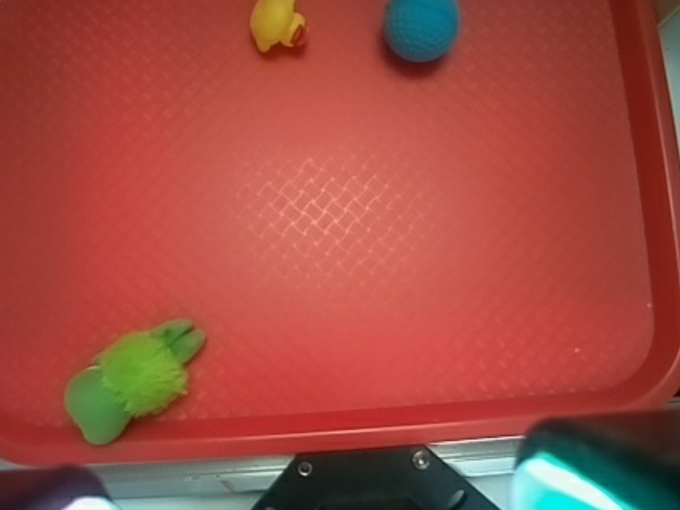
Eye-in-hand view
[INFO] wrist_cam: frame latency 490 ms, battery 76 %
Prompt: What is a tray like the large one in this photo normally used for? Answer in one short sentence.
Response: It is normally used for carrying or holding food, dishes or other small items.

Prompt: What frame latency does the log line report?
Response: 490 ms

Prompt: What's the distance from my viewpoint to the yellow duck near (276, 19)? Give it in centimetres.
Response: 29.2 centimetres.

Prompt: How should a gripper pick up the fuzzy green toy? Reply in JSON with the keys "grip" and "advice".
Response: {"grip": "gentle", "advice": "Close the fingers around the fuzzy middle of the body and lift slowly, as it looks soft and may squash."}

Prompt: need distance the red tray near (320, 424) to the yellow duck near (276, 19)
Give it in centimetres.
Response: 21.5 centimetres.

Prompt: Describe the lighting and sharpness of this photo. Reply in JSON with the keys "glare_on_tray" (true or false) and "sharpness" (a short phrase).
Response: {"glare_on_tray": true, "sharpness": "a little soft"}

